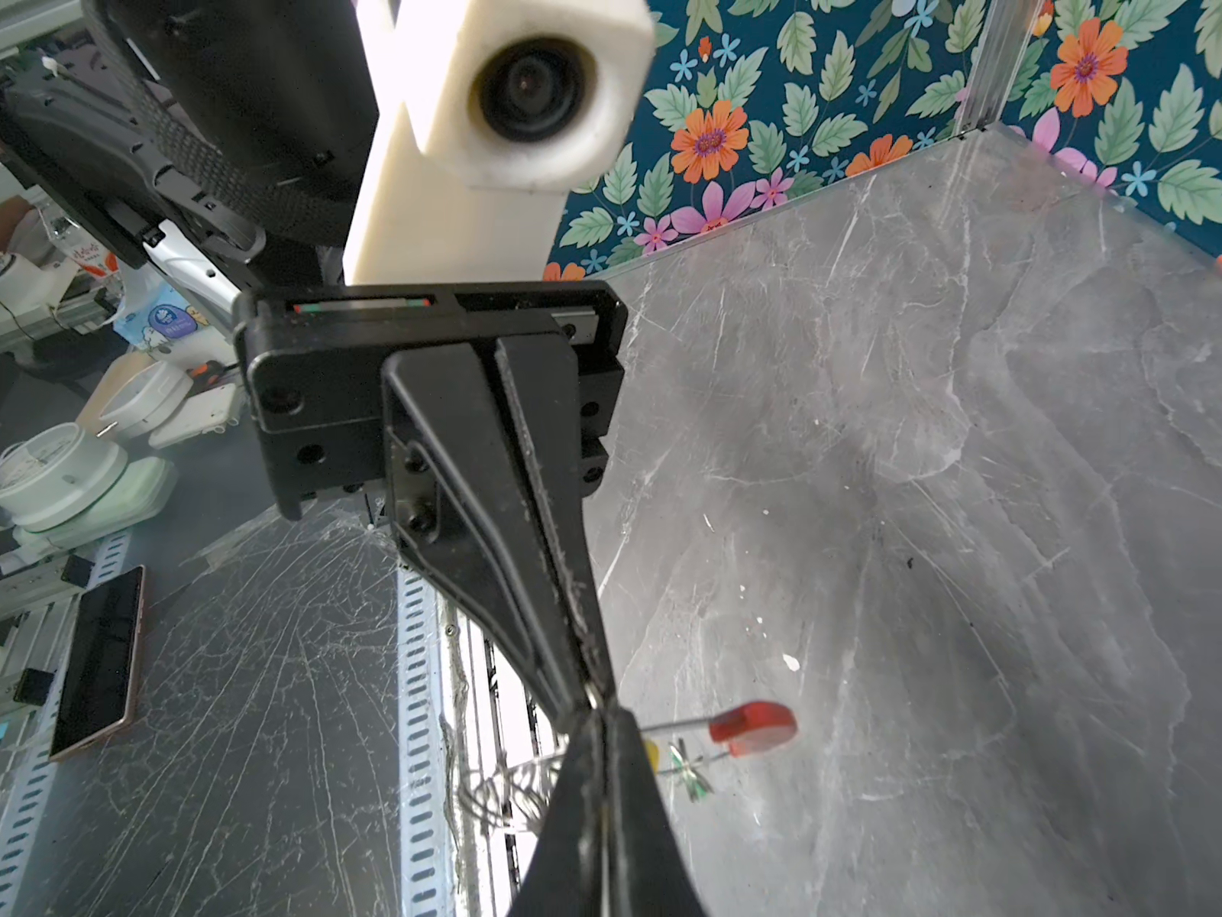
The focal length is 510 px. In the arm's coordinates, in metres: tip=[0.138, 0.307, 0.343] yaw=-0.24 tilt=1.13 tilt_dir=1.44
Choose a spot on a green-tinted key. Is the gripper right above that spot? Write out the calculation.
Green-tinted key: at (687, 774)
Spot straight below the gripper: (597, 736)
Gap right in the picture ≈ -0.009 m (measured in the arm's xy plane; from this camera angle, the point appears right of the landing spot)
Gap up in the picture ≈ 0.028 m (measured in the arm's xy plane; from this camera angle, the point appears below the landing spot)
Picture right, in the arm's axes = (cos(yaw), sin(yaw)) = (cos(-0.24), sin(-0.24)) = (0.971, -0.238)
Picture up, in the arm's axes = (-sin(yaw), cos(yaw)) = (0.238, 0.971)
Move = gap right × picture right + gap up × picture up = -0.009 × (0.971, -0.238) + 0.028 × (0.238, 0.971) = (-0.002, 0.029) m
Goal = tip + move = (0.138, 0.307) + (-0.002, 0.029) = (0.136, 0.336) m
Distance to move = √((-0.002)² + 0.029²) = 0.029 m
Lined up (within 0.02 m)? 0.029 ≥ 0.02, so no
